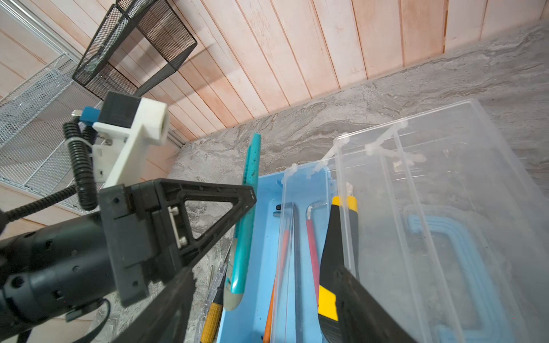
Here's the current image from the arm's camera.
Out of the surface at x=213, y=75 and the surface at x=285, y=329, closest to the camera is the surface at x=285, y=329.
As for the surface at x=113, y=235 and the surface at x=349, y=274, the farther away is the surface at x=113, y=235.
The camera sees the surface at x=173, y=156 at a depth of 870 mm.
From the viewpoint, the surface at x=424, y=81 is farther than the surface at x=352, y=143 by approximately 122 mm.
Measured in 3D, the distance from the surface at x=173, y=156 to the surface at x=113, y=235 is 828 mm.
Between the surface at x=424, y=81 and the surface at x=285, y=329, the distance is 463 mm.
